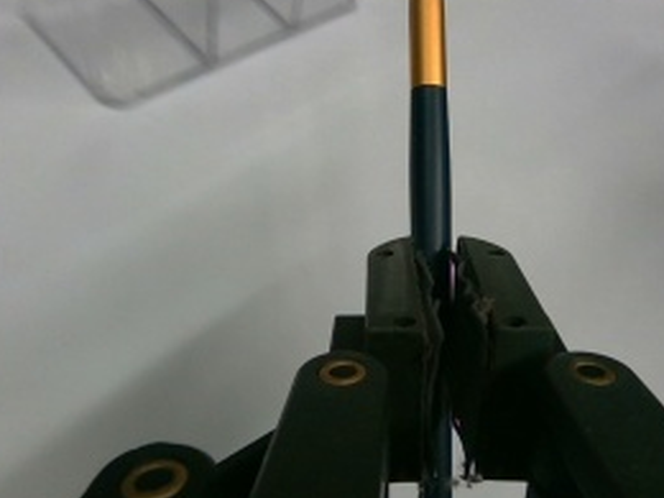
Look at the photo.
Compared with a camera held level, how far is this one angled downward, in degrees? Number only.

59

